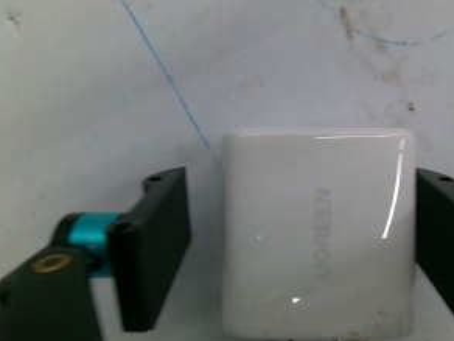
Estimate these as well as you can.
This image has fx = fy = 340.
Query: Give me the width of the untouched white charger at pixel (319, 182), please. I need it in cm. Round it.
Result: about 4 cm
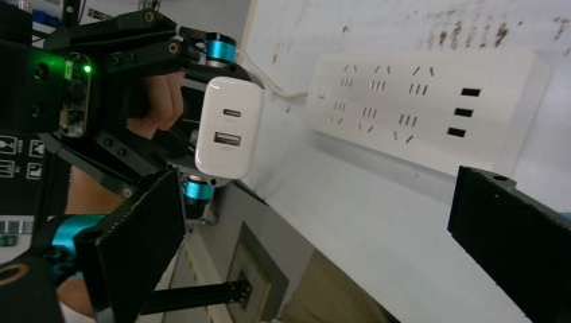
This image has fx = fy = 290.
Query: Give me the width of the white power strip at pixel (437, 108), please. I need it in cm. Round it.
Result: about 9 cm
